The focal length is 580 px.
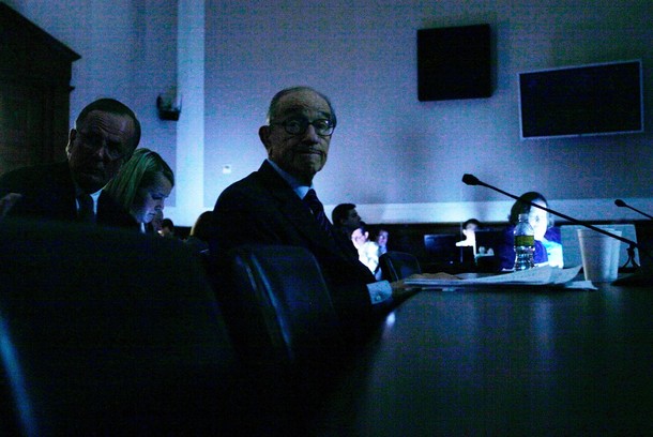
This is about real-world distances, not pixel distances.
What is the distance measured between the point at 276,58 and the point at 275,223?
15.8 feet

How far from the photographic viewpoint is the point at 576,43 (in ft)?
17.7

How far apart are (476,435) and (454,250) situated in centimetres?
505

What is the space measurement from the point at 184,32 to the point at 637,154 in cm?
471

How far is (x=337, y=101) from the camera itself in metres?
5.91

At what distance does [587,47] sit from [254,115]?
331 cm

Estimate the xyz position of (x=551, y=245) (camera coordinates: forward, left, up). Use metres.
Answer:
(3.31, -1.29, -0.16)

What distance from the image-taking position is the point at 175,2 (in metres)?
6.36

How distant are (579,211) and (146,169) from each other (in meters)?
4.16

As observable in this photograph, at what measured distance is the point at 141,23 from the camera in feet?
20.6

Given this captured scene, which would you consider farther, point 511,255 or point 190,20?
point 190,20

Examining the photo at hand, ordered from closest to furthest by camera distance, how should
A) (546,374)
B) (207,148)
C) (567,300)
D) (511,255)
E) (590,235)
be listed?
1. (546,374)
2. (567,300)
3. (590,235)
4. (511,255)
5. (207,148)

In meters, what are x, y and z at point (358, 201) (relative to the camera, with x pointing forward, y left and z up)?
(5.84, -0.32, 0.17)

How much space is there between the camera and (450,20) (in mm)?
5750

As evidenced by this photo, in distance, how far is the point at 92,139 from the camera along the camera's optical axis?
2018 mm

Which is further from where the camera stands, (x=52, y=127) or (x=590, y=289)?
(x=52, y=127)

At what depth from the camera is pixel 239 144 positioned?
20.2ft

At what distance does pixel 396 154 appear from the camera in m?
5.75

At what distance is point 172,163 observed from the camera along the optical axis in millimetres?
6285

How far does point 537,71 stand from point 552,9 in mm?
673

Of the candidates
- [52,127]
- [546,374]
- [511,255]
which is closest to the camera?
[546,374]

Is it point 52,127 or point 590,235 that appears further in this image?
point 52,127

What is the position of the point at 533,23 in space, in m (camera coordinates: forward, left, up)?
(5.51, -1.97, 1.86)
